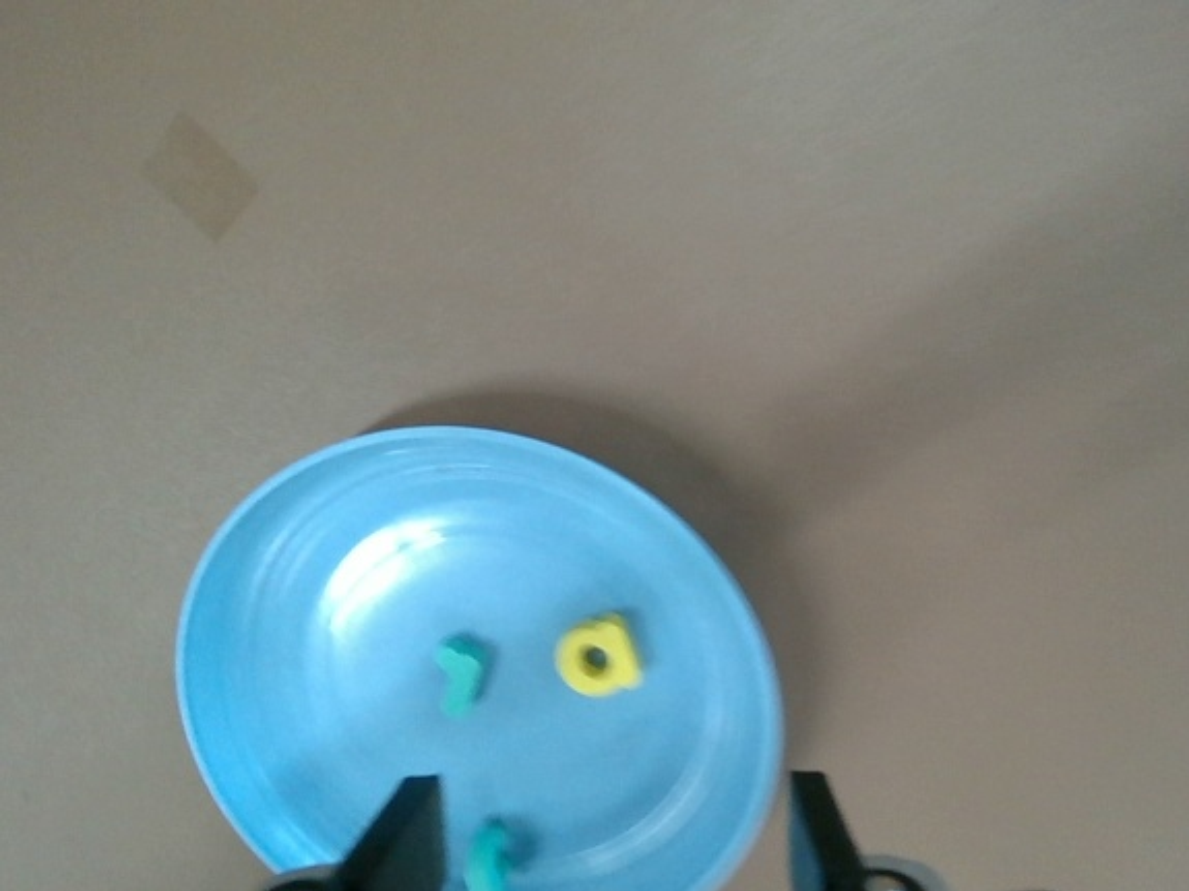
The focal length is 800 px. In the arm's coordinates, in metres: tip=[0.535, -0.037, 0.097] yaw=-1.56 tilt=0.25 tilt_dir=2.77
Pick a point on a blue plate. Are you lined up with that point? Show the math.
Blue plate: at (271, 705)
Going straight down, the gripper lands at: (662, 608)
Offset right in the image ≈ -0.135 m
Offset up in the image ≈ -0.037 m
Image right, in the arm's axes = (cos(yaw), sin(yaw)) = (cos(-1.56), sin(-1.56)) = (0.011, -1.000)
Image up, in the arm's axes = (-sin(yaw), cos(yaw)) = (1.000, 0.011)
Move = offset right · image right + offset up · image up = -0.135 · (0.011, -1.000) + (-0.037) · (1.000, 0.011) = (-0.038, 0.135) m
New position = tip + move = (0.535, -0.037) + (-0.038, 0.135) = (0.497, 0.098) m
Distance to move = √((-0.038)² + 0.135²) = 0.140 m
Lined up (within 0.02 m)? 0.140 ≥ 0.02, so no
